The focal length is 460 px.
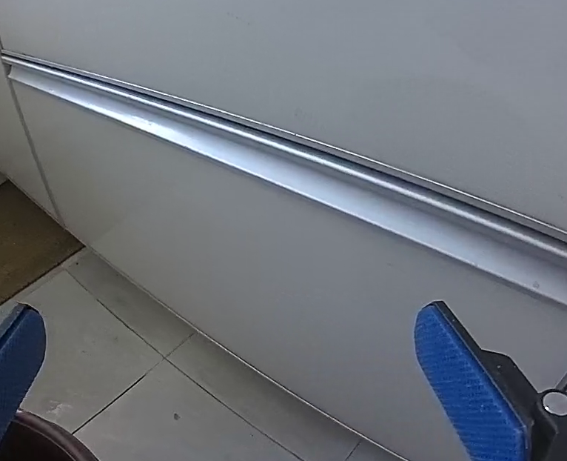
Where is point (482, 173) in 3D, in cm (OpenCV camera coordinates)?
(9.9, -2.6, 20.9)

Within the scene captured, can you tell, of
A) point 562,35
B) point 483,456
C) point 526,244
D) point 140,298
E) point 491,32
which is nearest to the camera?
point 483,456

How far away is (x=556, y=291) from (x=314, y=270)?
0.175 metres

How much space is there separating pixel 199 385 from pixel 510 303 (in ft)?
1.550

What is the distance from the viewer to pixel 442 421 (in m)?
0.344

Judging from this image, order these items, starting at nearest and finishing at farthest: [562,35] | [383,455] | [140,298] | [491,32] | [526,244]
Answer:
[562,35], [491,32], [526,244], [383,455], [140,298]

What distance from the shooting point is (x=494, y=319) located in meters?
0.251

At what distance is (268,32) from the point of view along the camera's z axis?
0.240 metres

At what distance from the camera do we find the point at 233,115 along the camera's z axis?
29.7cm

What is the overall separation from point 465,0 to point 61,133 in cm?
49.8

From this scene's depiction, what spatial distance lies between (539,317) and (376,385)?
0.179 m

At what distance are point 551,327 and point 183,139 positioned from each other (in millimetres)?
293

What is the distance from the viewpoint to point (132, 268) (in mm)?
606

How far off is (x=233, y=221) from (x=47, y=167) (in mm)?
425

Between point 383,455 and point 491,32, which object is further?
point 383,455

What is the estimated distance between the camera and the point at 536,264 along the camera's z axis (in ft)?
0.708

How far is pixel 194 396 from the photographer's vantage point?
23.23 inches

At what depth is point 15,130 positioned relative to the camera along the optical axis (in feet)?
2.118

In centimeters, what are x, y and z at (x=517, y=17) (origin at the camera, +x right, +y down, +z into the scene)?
(9.9, -8.3, 15.5)

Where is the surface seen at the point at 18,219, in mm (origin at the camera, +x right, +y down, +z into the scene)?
(-587, -14, 893)

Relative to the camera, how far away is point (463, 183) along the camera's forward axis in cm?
21.9

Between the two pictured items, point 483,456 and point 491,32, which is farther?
point 491,32

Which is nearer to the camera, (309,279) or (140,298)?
(309,279)
